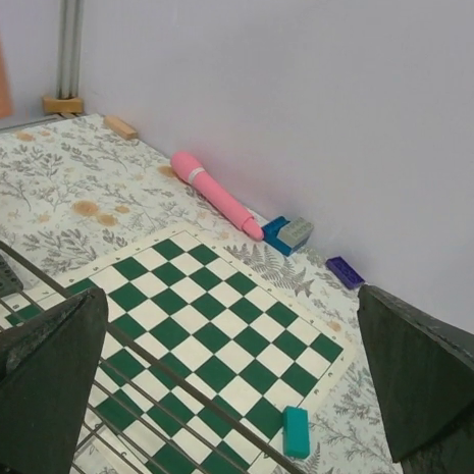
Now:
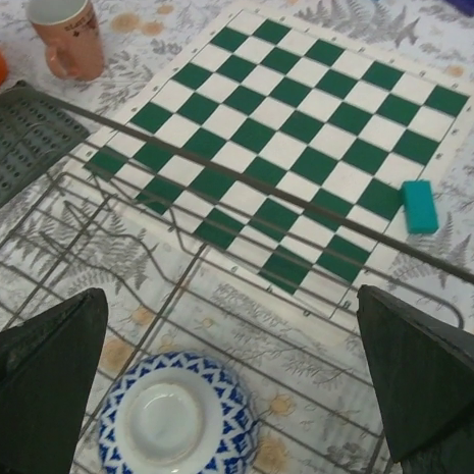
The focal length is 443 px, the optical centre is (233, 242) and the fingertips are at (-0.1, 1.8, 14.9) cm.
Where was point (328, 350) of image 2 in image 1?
out of view
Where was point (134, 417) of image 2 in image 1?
out of view
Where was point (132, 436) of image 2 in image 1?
out of view
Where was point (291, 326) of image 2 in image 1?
out of view
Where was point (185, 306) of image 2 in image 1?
out of view
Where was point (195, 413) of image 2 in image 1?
out of view
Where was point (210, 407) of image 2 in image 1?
out of view
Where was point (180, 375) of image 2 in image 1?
out of view
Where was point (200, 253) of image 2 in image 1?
[97, 430]
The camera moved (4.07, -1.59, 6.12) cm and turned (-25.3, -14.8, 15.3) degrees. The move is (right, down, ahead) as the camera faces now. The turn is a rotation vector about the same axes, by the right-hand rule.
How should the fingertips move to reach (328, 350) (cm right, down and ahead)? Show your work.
Match in image 1: out of view, so can't triangulate
Depth ≈ 36.0 cm
Right of the camera = (x - centre x) · depth / focal length = (328 - 233) · 36.0 / 443 = 7.7 cm
Down from the camera = (y - centre y) · depth / focal length = (350 - 242) · 36.0 / 443 = 8.8 cm
From the fingertips = (right, down, depth) - fingertips = (7.7, 8.8, 36.0) - (-0.1, 1.8, 14.9) = (7.8, 7.0, 21.1) cm
Between the fingers? no
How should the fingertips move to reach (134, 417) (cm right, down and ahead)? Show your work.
Match in image 1: out of view, so can't triangulate
Depth ≈ 27.1 cm
Right of the camera = (x - centre x) · depth / focal length = (134 - 233) · 27.1 / 443 = -6.1 cm
Down from the camera = (y - centre y) · depth / focal length = (417 - 242) · 27.1 / 443 = 10.7 cm
From the fingertips = (right, down, depth) - fingertips = (-6.1, 10.7, 27.1) - (-0.1, 1.8, 14.9) = (-6.0, 8.9, 12.2) cm
Between the fingers? no
